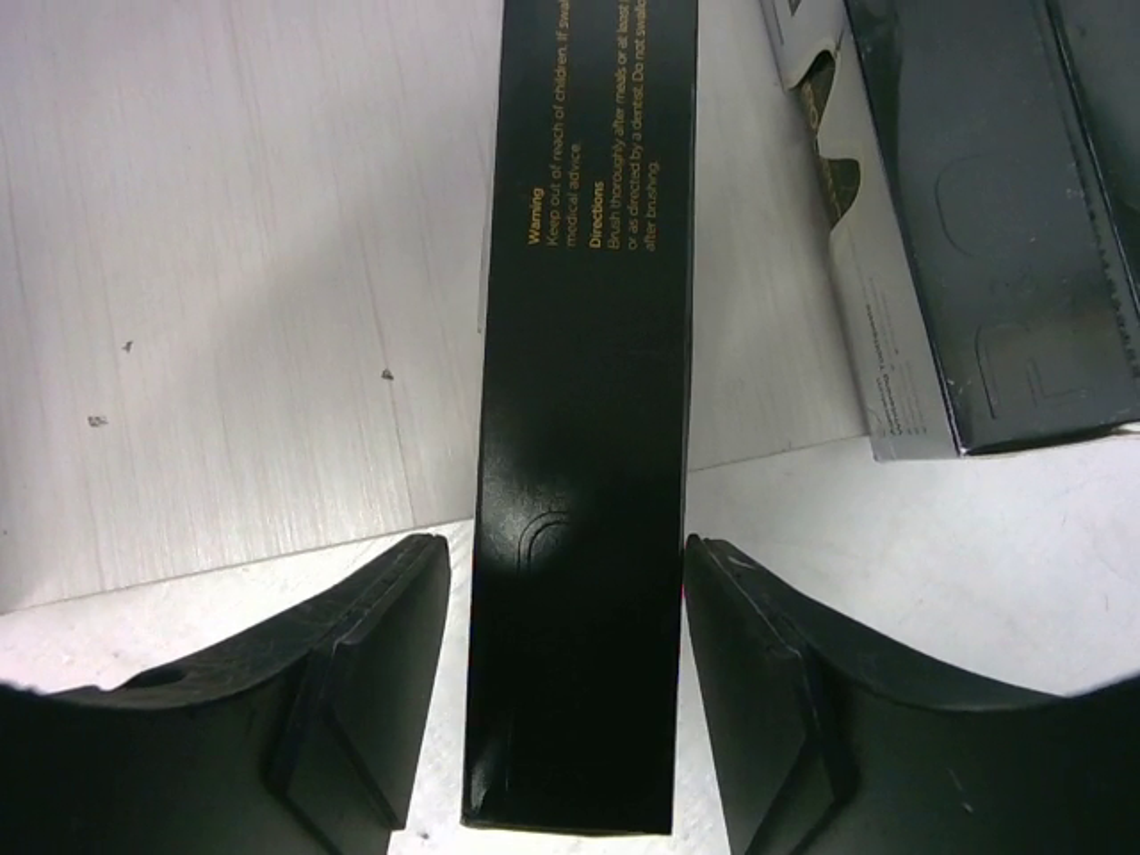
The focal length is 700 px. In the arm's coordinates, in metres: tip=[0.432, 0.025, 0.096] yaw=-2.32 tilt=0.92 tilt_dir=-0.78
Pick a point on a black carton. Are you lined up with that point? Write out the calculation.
Black carton: pixel (576, 583)
Spot straight below the gripper: (552, 513)
Gap right in the image ≈ 0.005 m
Gap up in the image ≈ -0.011 m
Image right, in the arm's axes = (cos(yaw), sin(yaw)) = (cos(-2.32), sin(-2.32)) = (-0.681, -0.732)
Image up, in the arm's axes = (-sin(yaw), cos(yaw)) = (0.732, -0.681)
Move = gap right × image right + gap up × image up = 0.005 × (-0.681, -0.732) + (-0.011) × (0.732, -0.681) = (-0.011, 0.004) m
Goal = tip + move = (0.432, 0.025) + (-0.011, 0.004) = (0.421, 0.029) m
Length of the move = √((-0.011)² + 0.004²) = 0.012 m
Lined up (within 0.02 m)? 0.012 < 0.02, so yes
